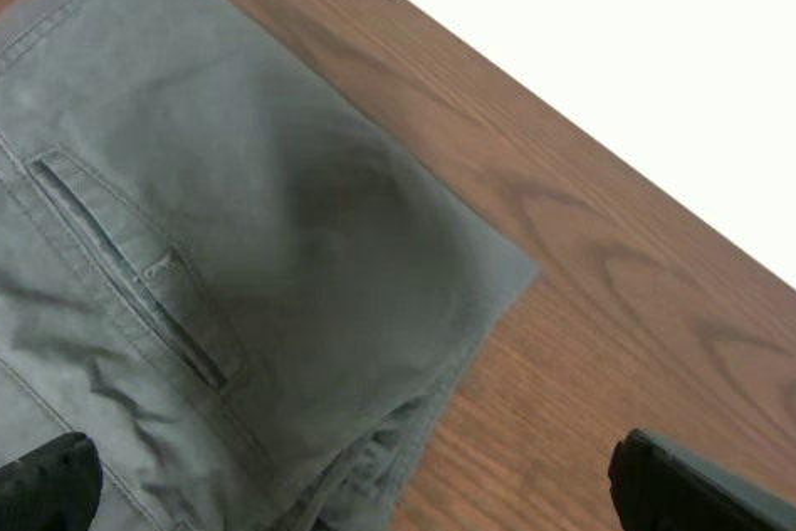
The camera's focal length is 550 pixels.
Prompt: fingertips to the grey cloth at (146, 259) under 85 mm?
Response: Nope.

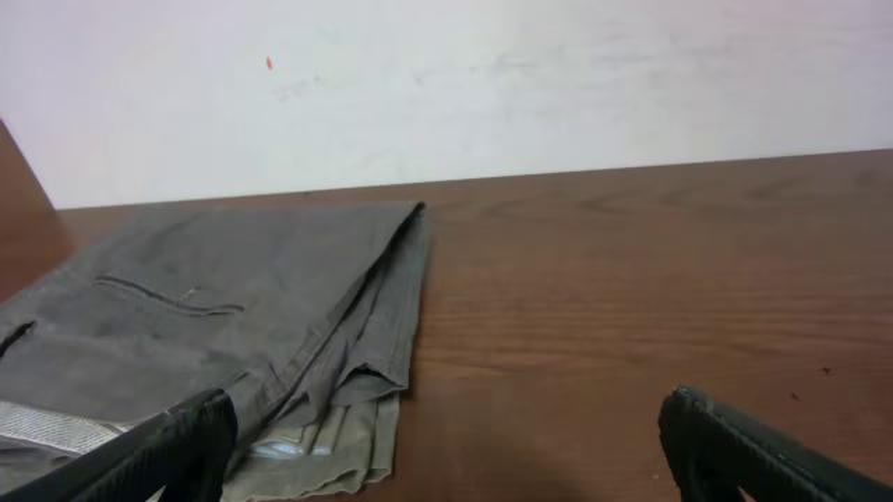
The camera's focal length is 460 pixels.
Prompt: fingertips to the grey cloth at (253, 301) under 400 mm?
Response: Yep.

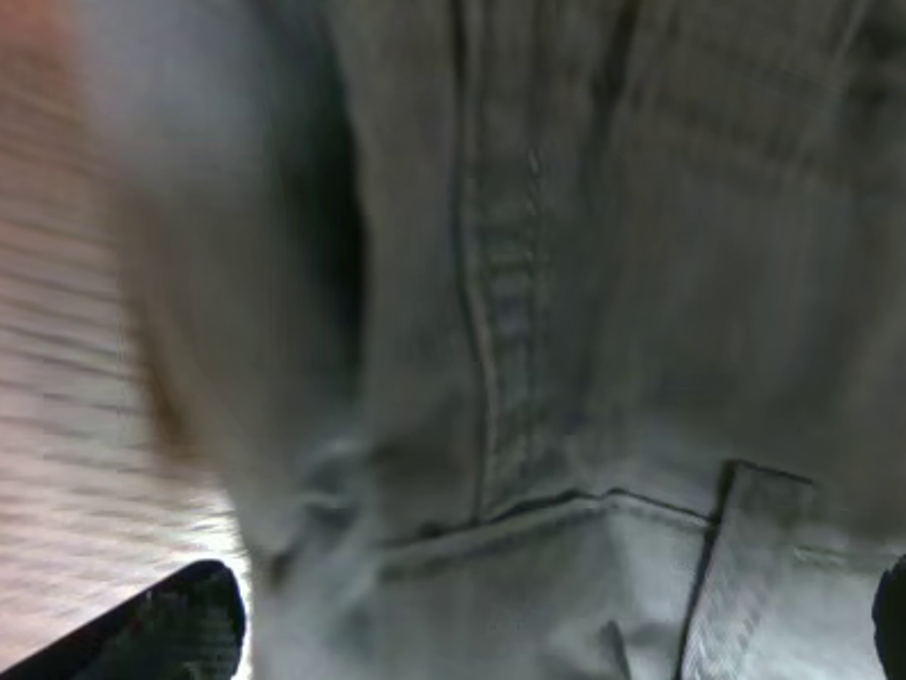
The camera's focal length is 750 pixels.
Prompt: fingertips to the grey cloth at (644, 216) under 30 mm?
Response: Nope.

